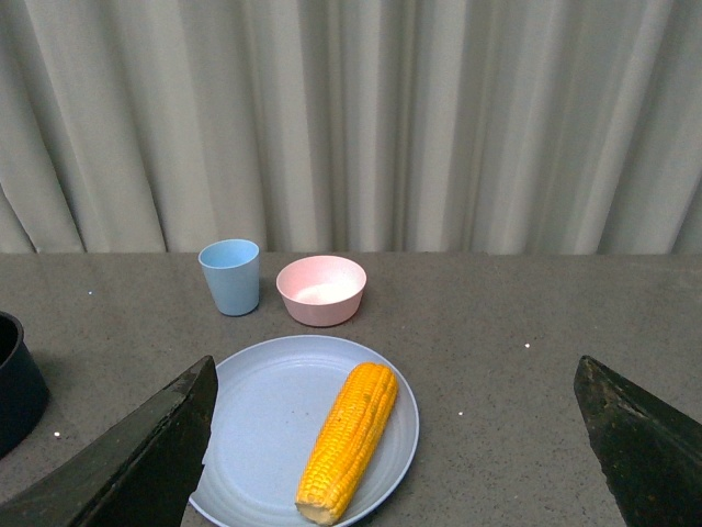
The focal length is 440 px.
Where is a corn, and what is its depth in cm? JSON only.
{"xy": [357, 419], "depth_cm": 37.2}
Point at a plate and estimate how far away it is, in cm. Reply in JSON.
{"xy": [281, 383], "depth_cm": 46.7}
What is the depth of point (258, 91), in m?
0.64
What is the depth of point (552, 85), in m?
0.60
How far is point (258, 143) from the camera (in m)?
0.68
